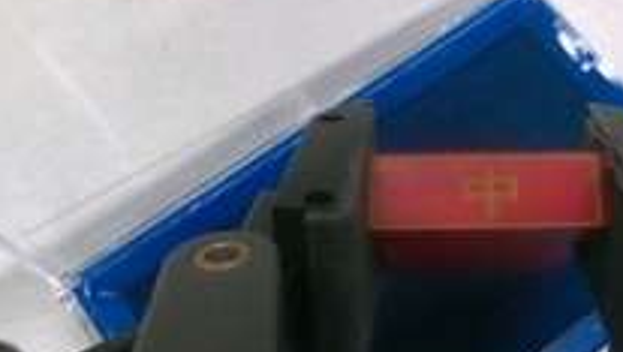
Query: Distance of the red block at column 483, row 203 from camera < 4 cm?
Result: No
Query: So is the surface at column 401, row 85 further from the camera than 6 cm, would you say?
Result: Yes
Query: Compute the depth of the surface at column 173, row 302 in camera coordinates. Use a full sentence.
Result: The surface at column 173, row 302 has a depth from the camera of 7.3 cm.
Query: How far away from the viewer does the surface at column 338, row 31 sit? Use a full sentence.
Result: Seen from the camera, the surface at column 338, row 31 lies at a depth of 18.7 cm.
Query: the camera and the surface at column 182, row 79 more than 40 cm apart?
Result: No
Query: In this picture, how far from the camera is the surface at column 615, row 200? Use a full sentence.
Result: In this image, the depth of the surface at column 615, row 200 is roughly 9.1 cm.
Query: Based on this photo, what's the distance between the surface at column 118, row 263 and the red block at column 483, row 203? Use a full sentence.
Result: The direct distance between the surface at column 118, row 263 and the red block at column 483, row 203 works out to 8.7 cm.
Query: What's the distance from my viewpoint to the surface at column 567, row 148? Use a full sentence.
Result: The depth of the surface at column 567, row 148 is 15.0 cm.
